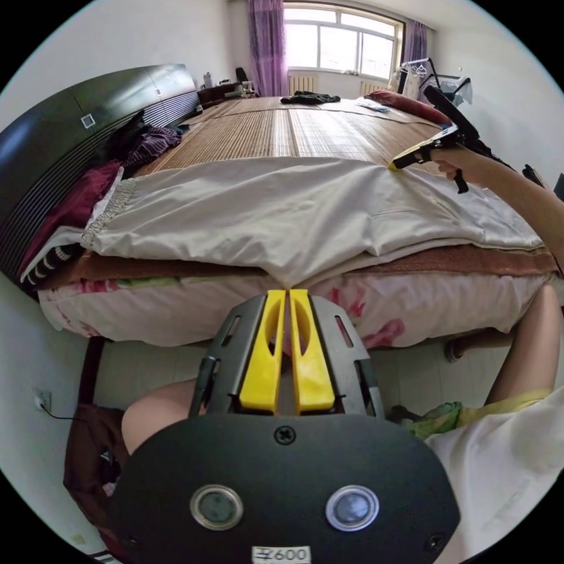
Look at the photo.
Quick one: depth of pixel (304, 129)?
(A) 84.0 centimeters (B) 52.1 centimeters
(A) 84.0 centimeters
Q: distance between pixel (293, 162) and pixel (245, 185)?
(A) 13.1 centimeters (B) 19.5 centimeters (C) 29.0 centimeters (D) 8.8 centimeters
(B) 19.5 centimeters
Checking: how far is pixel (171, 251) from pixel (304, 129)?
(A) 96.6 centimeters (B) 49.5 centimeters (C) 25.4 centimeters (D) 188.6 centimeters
(A) 96.6 centimeters
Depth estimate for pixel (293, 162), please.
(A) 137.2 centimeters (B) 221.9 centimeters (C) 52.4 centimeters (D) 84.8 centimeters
(C) 52.4 centimeters
